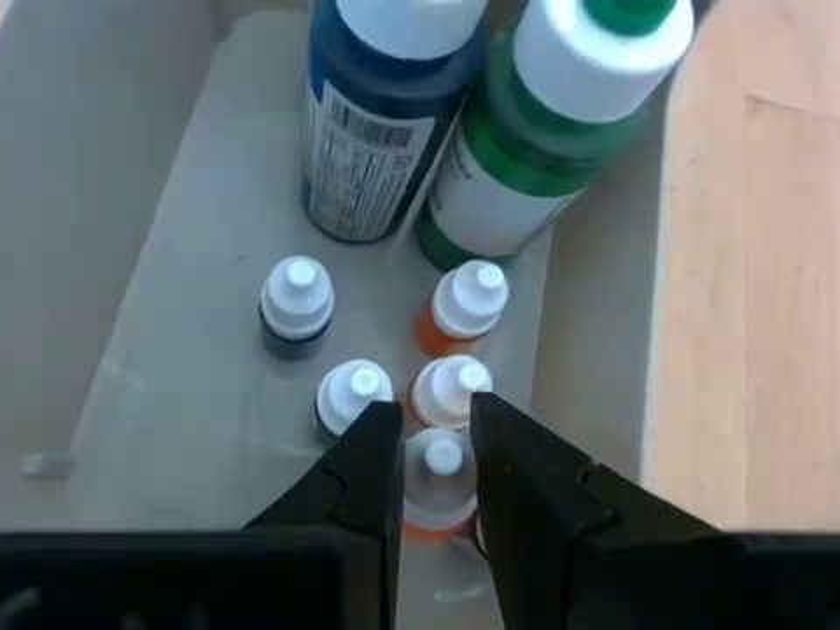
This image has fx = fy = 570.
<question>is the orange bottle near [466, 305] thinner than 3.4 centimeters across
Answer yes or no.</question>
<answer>Yes.</answer>
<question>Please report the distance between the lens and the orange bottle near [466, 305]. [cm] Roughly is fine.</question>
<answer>Roughly 13 centimeters.</answer>
